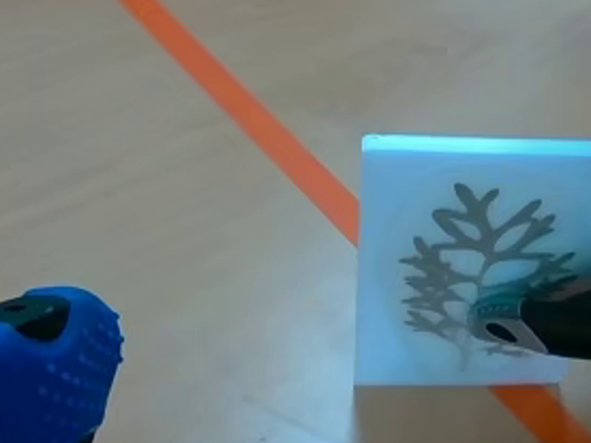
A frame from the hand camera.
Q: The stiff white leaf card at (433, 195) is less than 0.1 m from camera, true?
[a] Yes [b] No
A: b
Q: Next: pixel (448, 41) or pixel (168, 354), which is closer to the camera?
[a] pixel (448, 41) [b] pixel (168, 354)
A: b
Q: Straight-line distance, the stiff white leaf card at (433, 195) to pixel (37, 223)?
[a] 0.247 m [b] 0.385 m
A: a
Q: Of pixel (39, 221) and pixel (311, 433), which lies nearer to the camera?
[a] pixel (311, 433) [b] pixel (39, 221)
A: a
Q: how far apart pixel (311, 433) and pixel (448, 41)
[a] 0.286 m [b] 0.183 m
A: a
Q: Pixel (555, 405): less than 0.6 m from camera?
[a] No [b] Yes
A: b
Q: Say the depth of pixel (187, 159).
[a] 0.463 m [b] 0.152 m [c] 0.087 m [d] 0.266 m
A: a
